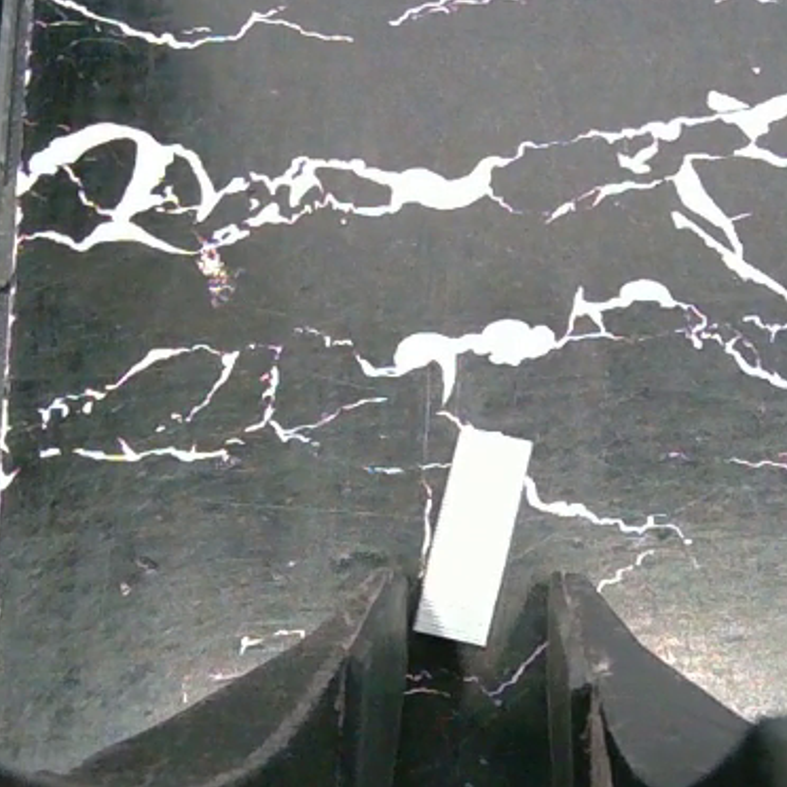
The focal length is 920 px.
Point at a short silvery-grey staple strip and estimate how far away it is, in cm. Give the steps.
Position in the image: (474, 534)
Edge pixels: (447, 637), (498, 434)
Span in pixels = √((498 - 447)² + (637 - 434)²) = 209 px
Real span ≈ 3.6 cm
Depth = focal length · real span / span in pixels = 920 · 3.6 / 209 = 15.8 cm
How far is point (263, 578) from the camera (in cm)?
15.4
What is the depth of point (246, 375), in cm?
16.2
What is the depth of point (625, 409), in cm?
16.3
